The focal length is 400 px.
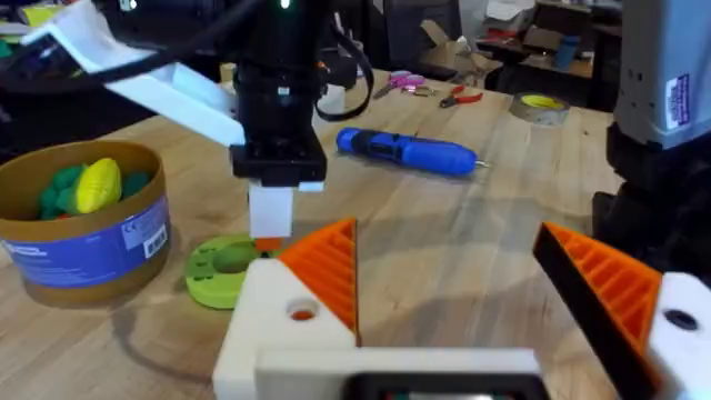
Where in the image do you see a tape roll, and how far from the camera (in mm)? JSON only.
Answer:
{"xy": [542, 108], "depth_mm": 764}

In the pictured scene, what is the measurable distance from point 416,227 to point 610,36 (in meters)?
1.32

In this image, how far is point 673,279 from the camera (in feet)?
0.51

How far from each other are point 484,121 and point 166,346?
654 millimetres

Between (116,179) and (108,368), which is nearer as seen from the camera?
(108,368)

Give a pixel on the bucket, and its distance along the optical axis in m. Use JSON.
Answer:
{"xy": [82, 240], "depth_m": 0.308}

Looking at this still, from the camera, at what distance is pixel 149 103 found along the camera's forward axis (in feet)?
0.84

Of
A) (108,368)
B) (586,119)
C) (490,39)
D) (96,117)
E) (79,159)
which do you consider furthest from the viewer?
(96,117)

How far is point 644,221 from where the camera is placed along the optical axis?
15.67 inches

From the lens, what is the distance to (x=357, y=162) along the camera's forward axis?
0.60 metres

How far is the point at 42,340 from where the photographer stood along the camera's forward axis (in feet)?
1.06

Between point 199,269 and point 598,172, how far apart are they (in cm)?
57.8

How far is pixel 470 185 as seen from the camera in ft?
1.85

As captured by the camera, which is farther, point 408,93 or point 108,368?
point 408,93

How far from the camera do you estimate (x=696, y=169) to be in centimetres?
34.7

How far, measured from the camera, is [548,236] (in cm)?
18.4

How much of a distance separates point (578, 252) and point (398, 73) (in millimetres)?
836

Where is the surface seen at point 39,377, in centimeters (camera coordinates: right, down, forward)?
(-22.9, 12.7, 29.6)

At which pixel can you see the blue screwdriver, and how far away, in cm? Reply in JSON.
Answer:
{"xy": [406, 152], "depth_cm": 57.3}

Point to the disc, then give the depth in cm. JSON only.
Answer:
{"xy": [217, 272], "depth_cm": 36.7}

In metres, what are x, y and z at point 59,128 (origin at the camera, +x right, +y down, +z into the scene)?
(-1.828, -0.474, 2.523)
